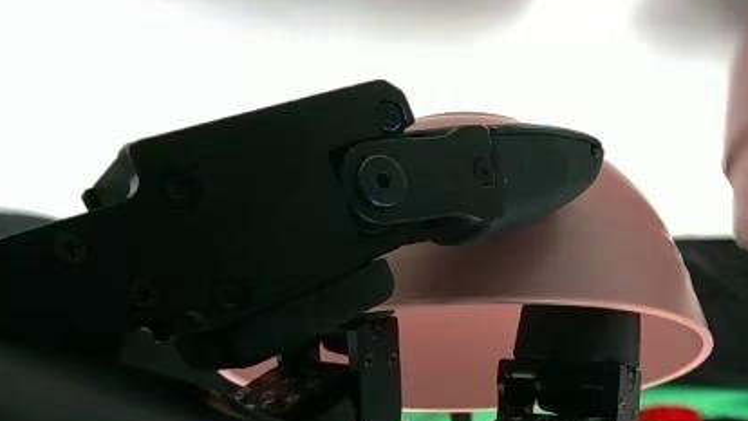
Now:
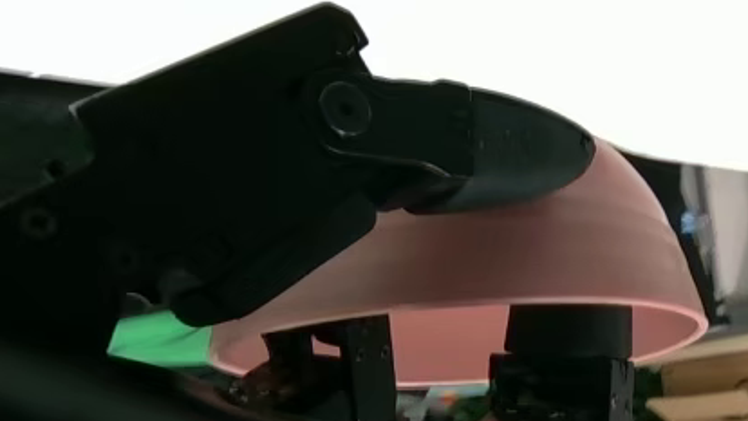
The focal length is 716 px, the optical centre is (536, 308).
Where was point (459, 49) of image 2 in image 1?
[657, 196]
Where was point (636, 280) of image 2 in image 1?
moved
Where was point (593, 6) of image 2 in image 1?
out of view
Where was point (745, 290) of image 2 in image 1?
out of view
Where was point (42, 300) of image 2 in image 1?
on the gripper
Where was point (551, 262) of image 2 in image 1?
moved
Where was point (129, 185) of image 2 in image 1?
on the gripper
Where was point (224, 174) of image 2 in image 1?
on the gripper
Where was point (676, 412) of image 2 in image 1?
out of view
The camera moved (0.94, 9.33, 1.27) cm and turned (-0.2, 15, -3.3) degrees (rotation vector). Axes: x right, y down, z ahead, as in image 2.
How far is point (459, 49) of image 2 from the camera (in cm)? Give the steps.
Match in image 1: (657, 196)
Lens distortion: small
With the camera's turn undone = (657, 196) rotated by (0.2, -15, 3.3) degrees = (475, 196)
Shift in y = 196 − 49 = 147 px
Pixels from centre = 196 − 308 = -112 px
Depth = (focal length × move down − pixels from centre × move ahead) ÷ shift = (716 × 9.33 − (-112) × 1.27) ÷ 147 = (6680.28 − (-142.24)) ÷ 147 = 6822.52 ÷ 147 = 46.4 cm
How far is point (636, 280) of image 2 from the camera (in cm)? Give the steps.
Match in image 1: it moved, so can't triangulate
Depth ≈ 13.0 cm
